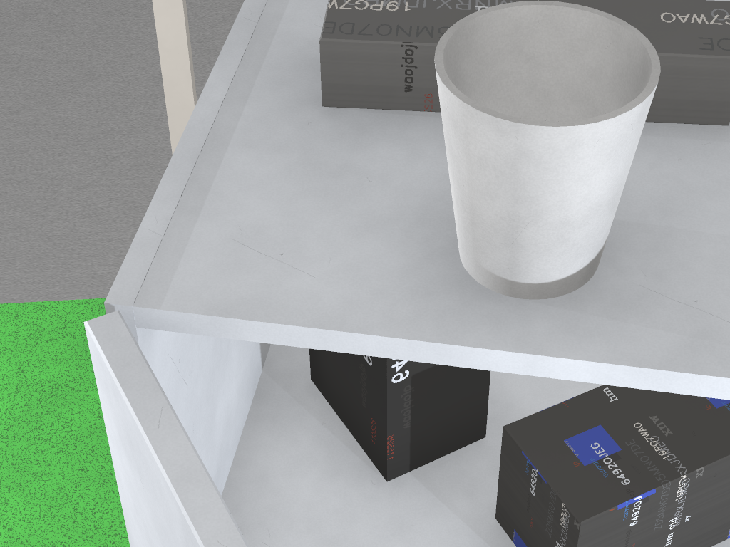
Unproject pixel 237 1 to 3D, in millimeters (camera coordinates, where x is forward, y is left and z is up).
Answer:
(3161, 292, 622)

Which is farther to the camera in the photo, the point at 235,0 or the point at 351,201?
the point at 235,0

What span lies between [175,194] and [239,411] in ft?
0.614

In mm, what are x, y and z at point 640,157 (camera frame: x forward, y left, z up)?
(590, -117, 50)

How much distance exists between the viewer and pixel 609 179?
48.6cm

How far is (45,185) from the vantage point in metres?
2.670

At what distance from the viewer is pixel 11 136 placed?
2788 mm

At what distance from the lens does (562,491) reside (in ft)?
2.031

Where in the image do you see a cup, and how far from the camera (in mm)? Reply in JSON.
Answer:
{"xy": [540, 170], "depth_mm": 473}

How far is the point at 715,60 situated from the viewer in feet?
1.913

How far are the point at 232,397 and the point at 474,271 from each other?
0.722ft

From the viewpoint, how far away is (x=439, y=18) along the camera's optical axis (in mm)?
606

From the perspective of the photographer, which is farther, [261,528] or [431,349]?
[261,528]

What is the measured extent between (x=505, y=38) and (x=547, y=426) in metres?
0.208

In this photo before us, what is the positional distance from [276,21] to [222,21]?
2.482 m

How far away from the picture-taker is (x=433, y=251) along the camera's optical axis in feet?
1.793

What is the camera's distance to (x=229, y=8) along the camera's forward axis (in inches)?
123.47

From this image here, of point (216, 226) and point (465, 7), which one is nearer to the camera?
point (216, 226)
